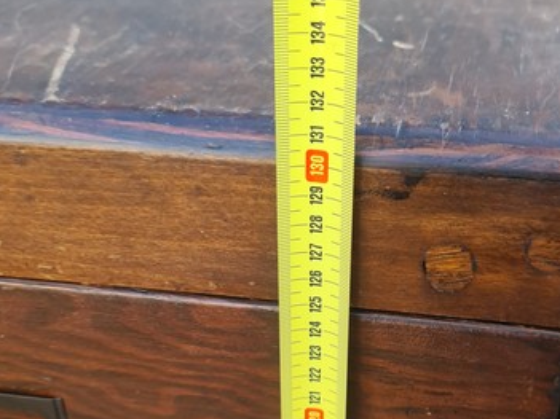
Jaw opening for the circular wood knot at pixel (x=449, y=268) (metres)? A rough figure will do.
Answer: 0.02 metres
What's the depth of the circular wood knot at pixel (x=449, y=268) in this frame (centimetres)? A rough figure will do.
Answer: 45 centimetres
